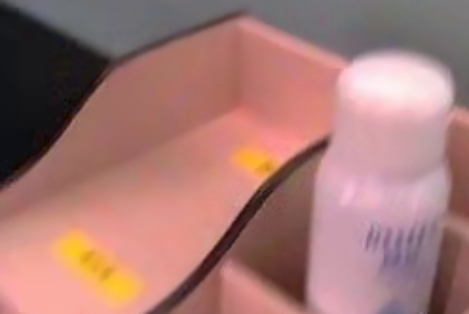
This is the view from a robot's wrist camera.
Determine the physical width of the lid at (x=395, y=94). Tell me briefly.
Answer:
Measured across, the lid at (x=395, y=94) comes to 3.2 cm.
